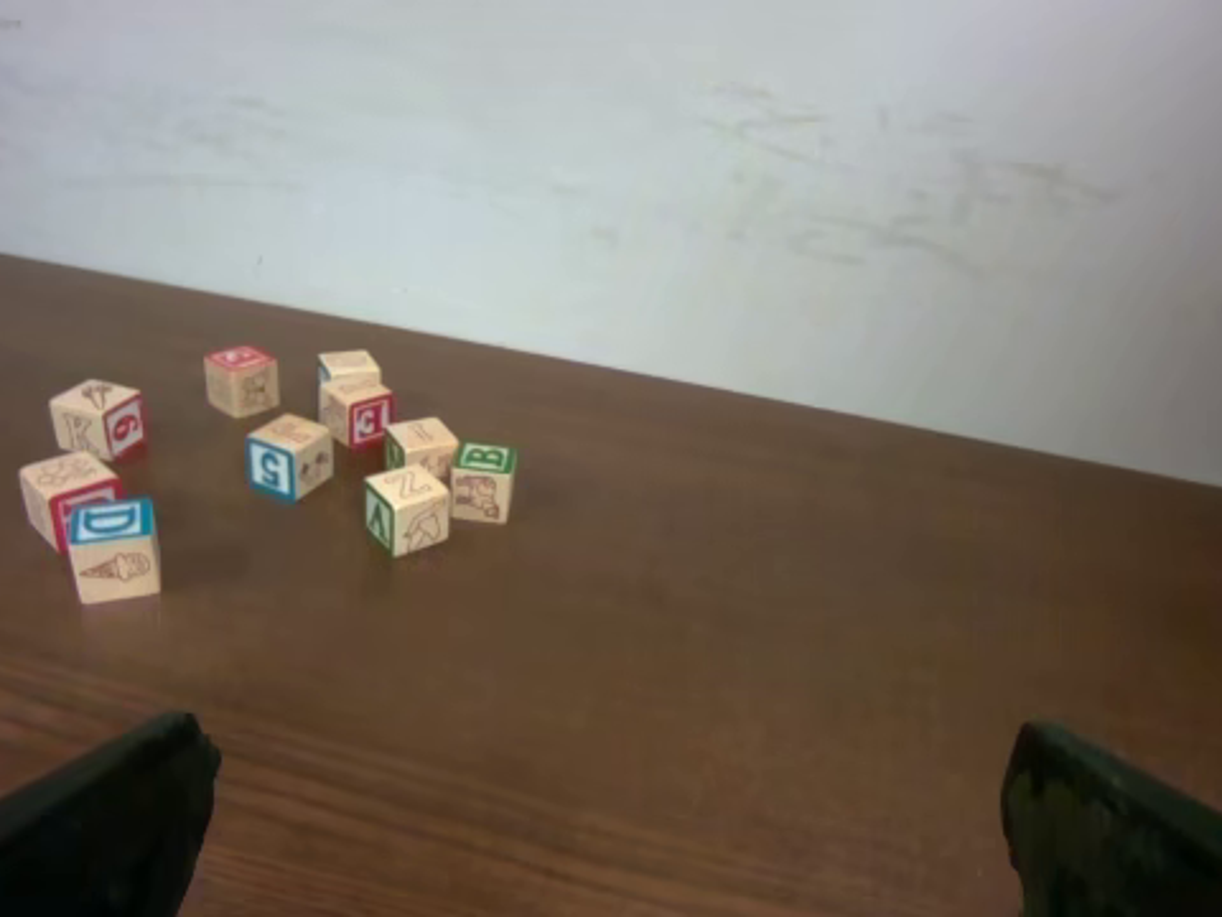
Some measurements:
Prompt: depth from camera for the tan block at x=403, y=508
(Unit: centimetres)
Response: ~38.6 centimetres.

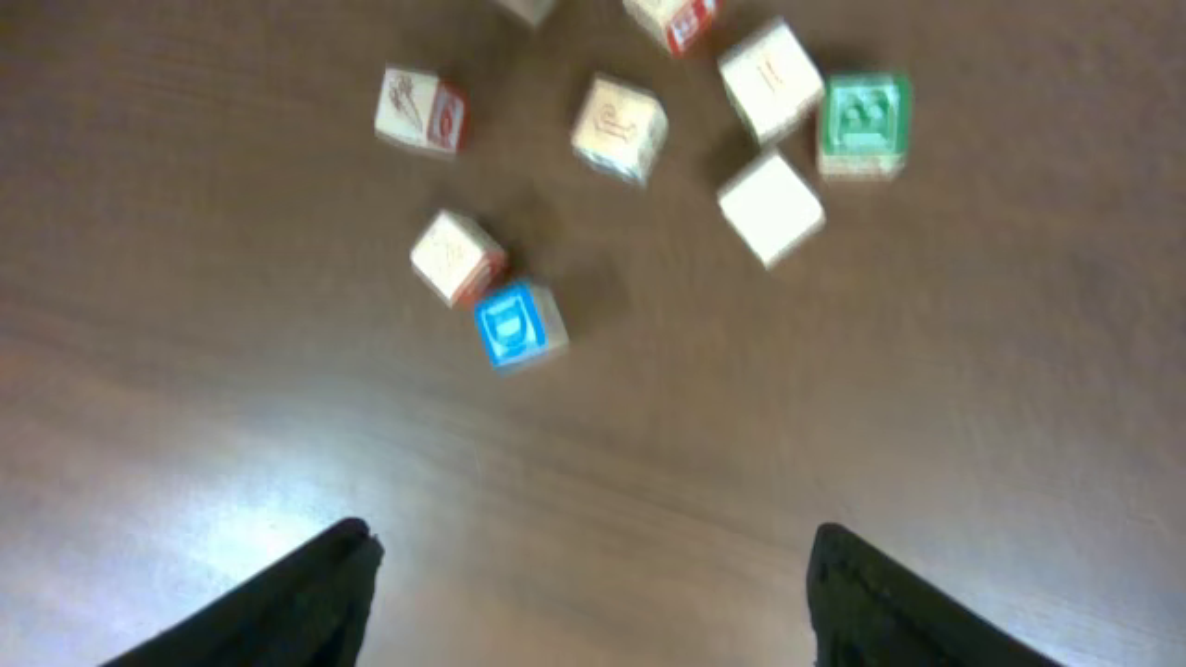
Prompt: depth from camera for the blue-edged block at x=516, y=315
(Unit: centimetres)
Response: ~27.5 centimetres.

